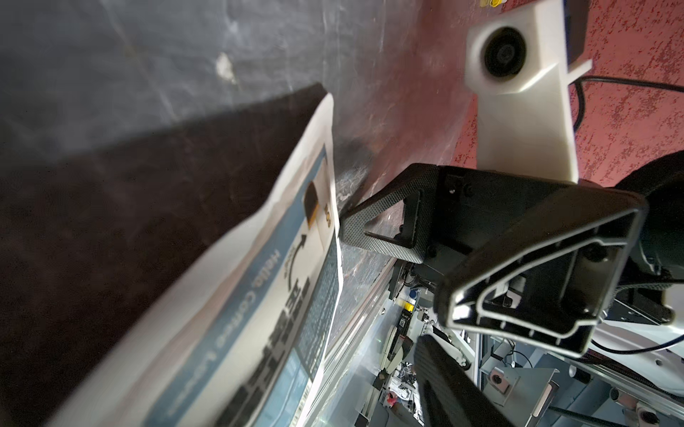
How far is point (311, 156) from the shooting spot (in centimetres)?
8.2

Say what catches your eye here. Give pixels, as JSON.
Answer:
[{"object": "bag", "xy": [259, 296]}]

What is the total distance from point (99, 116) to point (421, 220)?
0.154 meters

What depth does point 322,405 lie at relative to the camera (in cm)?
22.5

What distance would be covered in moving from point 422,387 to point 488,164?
0.123 meters

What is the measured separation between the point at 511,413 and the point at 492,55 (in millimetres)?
858

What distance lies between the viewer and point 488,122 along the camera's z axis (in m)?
0.140

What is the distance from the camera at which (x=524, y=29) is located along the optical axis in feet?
0.331

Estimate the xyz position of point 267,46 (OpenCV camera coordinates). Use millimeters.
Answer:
(-18, -37, 58)

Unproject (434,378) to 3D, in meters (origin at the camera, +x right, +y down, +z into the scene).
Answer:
(0.031, 0.051, 0.078)

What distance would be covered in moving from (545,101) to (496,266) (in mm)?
89

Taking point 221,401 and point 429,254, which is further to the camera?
point 429,254

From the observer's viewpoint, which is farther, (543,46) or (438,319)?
(543,46)

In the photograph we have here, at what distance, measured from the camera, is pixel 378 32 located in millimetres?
102

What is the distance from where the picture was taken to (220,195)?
6.0 centimetres

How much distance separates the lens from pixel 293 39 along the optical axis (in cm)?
6.4

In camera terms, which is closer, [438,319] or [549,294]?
[438,319]

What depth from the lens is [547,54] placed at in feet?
0.336
